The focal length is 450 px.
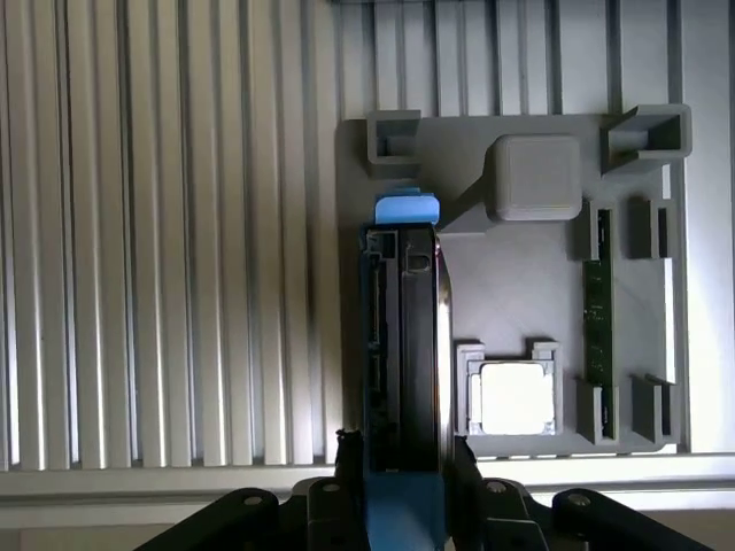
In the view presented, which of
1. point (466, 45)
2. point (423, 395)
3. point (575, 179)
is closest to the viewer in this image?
point (423, 395)

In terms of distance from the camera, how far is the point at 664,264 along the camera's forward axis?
28.3cm

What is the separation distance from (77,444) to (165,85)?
0.24 meters

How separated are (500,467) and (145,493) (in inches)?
9.16

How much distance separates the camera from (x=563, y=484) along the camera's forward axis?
0.959 feet

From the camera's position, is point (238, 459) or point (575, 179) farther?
point (238, 459)

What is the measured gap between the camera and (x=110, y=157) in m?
0.29

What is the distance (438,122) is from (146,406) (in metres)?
0.26

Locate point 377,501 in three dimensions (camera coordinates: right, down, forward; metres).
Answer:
(0.003, 0.060, 0.123)

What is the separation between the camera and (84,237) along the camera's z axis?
11.42 inches

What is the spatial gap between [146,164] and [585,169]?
0.916ft

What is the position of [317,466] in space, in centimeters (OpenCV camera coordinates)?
(-3.2, 12.1, 29.2)

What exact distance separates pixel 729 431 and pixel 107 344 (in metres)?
0.41

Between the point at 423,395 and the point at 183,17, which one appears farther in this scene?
the point at 183,17

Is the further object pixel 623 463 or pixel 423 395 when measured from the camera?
pixel 623 463

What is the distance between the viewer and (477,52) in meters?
0.29

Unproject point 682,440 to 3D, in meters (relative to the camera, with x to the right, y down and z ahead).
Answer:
(0.207, 0.104, 0.292)

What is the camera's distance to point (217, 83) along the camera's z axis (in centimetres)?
28.8

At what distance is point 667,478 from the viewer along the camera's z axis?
0.29 meters

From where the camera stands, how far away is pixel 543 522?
9.6 centimetres

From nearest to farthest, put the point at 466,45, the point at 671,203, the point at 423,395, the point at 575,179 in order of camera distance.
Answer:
the point at 423,395 < the point at 575,179 < the point at 671,203 < the point at 466,45

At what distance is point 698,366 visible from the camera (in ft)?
0.95

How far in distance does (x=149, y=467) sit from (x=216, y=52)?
27.3cm
